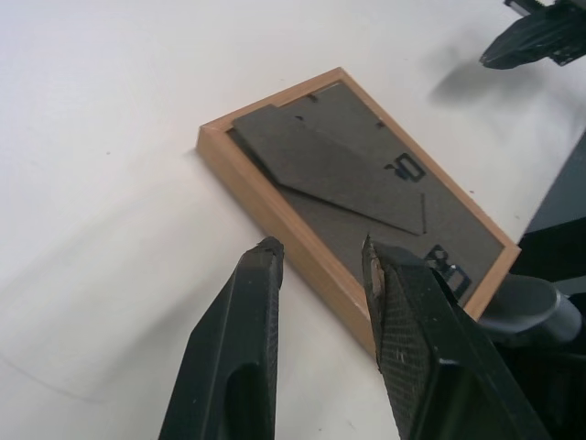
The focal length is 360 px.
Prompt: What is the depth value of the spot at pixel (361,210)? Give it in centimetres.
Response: ~17.9 cm

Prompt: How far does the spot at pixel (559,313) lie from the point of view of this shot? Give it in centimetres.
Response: ~35.2 cm

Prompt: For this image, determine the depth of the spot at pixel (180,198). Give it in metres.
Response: ~0.181 m

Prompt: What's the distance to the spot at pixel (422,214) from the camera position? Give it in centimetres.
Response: ~19.6 cm

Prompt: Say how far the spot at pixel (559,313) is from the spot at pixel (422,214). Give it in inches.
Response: ~10.5 in

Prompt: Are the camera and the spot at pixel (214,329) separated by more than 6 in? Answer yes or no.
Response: no

